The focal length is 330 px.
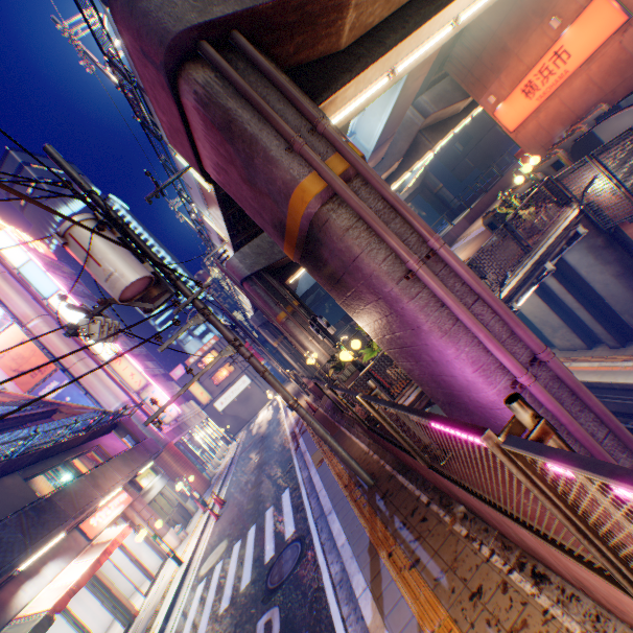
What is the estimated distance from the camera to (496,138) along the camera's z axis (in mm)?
46469

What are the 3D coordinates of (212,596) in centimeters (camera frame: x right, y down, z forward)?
(-290, 783, 943)

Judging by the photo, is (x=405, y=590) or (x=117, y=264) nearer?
(x=405, y=590)

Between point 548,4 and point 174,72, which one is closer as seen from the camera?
point 174,72

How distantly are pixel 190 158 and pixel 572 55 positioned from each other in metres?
18.1

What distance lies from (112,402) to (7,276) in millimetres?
12607

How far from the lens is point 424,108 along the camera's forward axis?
866 inches

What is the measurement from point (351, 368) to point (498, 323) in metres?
11.1

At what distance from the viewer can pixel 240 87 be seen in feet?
17.5

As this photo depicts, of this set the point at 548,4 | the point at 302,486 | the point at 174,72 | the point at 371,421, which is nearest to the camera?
the point at 174,72

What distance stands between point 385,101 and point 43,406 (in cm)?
2412

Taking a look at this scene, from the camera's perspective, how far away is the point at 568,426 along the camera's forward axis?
525cm

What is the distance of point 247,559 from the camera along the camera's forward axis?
380 inches

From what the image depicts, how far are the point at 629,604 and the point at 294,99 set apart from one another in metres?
6.71

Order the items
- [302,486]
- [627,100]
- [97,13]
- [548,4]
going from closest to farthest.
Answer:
[97,13]
[302,486]
[627,100]
[548,4]

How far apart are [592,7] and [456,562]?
20642mm

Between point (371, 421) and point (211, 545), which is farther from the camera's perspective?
point (211, 545)

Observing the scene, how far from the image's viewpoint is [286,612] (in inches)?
246

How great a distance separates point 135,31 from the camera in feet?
17.6

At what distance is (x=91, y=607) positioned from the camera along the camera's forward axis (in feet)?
49.1

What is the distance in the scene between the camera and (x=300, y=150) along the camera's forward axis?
17.5 ft

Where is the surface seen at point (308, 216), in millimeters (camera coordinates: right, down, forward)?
(-132, -1731, 5780)

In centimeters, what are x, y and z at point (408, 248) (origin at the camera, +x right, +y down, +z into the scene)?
(159, -117, 569)
